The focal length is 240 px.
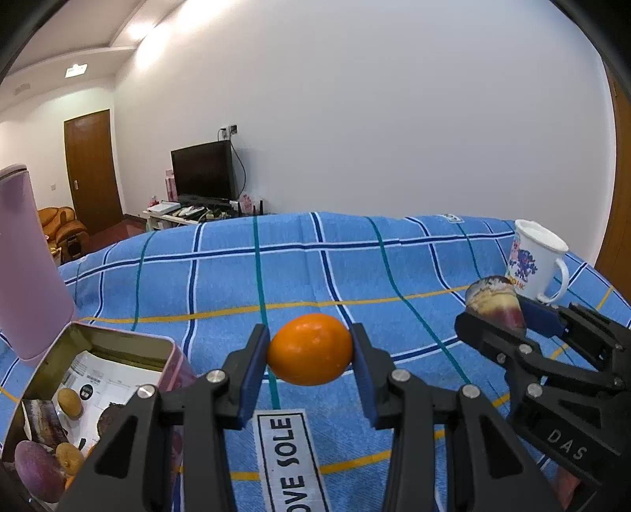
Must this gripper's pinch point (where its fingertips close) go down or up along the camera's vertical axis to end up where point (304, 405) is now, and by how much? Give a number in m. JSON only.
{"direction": "down", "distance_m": 0.062}

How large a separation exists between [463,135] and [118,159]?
4384mm

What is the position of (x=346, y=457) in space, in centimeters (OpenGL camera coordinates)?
(2.4, -11.9, -11.8)

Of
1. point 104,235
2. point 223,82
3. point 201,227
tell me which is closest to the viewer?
point 201,227

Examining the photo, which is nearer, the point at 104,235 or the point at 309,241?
the point at 309,241

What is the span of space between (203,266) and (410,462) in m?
0.27

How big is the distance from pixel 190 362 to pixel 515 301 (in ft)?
0.81

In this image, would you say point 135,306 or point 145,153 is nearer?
point 135,306

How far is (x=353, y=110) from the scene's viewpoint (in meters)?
1.06

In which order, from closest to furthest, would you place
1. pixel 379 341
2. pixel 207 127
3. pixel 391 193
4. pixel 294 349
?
pixel 294 349, pixel 379 341, pixel 391 193, pixel 207 127

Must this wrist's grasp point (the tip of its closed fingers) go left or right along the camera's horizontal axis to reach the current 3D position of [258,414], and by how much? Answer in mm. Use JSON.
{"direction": "left", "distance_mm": 35}

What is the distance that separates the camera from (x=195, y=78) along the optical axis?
138.8 cm

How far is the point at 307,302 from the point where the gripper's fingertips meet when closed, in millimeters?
120

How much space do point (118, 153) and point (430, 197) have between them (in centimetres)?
418.5

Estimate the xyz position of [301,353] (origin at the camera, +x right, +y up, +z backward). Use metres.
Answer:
(-0.003, -0.036, -0.098)

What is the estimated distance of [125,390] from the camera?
142 millimetres

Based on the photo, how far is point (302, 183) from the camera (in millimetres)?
1411

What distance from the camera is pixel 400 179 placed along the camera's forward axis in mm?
1122

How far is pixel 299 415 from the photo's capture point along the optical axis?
0.474ft

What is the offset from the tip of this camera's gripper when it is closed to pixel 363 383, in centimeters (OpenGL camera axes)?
(2.1, -0.9, 4.7)

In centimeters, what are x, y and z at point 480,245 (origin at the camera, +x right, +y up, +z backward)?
(27.0, 3.8, -30.9)

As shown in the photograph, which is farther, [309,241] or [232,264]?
[309,241]

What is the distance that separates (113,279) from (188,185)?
1851 millimetres

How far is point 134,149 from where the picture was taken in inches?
89.55

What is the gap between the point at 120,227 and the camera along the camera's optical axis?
291.1 centimetres

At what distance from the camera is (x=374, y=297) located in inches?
10.27

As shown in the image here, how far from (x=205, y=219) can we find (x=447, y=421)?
167.9cm
